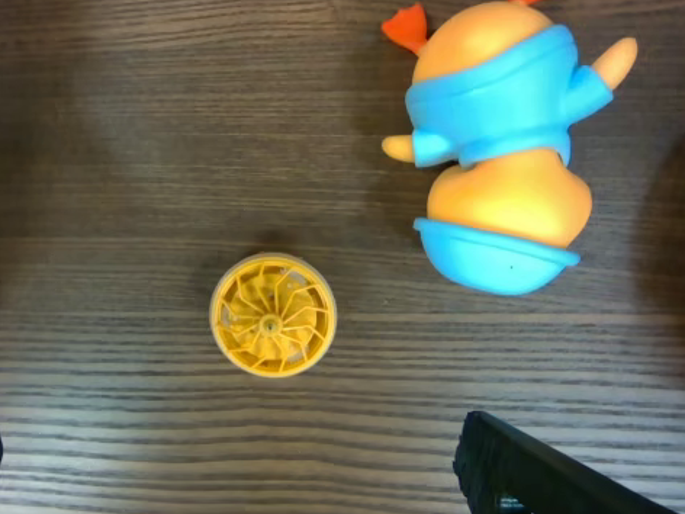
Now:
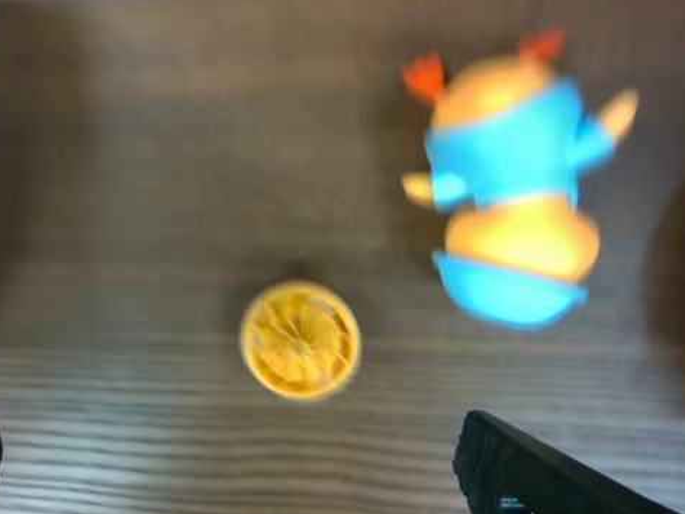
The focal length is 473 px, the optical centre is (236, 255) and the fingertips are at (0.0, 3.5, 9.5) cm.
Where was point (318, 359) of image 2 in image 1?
[293, 336]
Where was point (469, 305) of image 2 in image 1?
[452, 275]
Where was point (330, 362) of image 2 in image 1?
[305, 339]
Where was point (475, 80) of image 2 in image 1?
[461, 29]
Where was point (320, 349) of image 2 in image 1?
[294, 325]
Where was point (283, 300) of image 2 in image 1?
[254, 274]
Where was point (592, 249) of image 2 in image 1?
[584, 211]
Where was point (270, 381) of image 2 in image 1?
[242, 360]
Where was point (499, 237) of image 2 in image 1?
[485, 200]
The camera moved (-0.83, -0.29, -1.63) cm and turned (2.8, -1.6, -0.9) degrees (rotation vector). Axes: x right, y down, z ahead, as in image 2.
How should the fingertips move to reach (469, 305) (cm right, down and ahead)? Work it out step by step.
Match in image 1: (452, 275)
Lens distortion: small
With the camera's turn undone = (452, 275) rotated by (-2.8, 1.6, 0.9) degrees = (468, 302)
Disparity in y = 302 - 305 = -3 px, too small to triangulate
Depth by eye: about 18.3 cm
Right of the camera = (x - centre x) * depth / focal length = (469 - 236) * 18.3 / 473 = 9.0 cm
Down from the camera = (y - centre y) * depth / focal length = (305 - 255) * 18.3 / 473 = 1.9 cm
From the fingertips = (right, down, depth) - fingertips = (9.0, 1.9, 18.3) - (0.0, 3.5, 9.5) = (9.0, -1.6, 8.8) cm
Between the fingers? no
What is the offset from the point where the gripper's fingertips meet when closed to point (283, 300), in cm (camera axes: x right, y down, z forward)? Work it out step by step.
Match in image 1: (254, 274)
Lens distortion: small
With the camera's turn undone = (254, 274) rotated by (-2.8, 1.6, 0.9) degrees = (267, 298)
Disparity in x = 267 - 283 = -16 px
Pixels from centre = 267 - 236 = 31 px
Depth = (focal length * move right - pixels from centre * move ahead) / disparity = (473 * (-0.83) - 31 * (-1.63)) / (-16) = (-392.59 - (-50.53)) / (-16) = -342.06 / (-16) = 21.4 cm
Right of the camera = (x - centre x) * depth / focal length = (283 - 236) * 21.4 / 473 = 2.1 cm
Down from the camera = (y - centre y) * depth / focal length = (300 - 255) * 21.4 / 473 = 2.0 cm
From the fingertips = (right, down, depth) - fingertips = (2.1, 2.0, 21.4) - (0.0, 3.5, 9.5) = (2.1, -1.5, 11.9) cm
Between the fingers? no
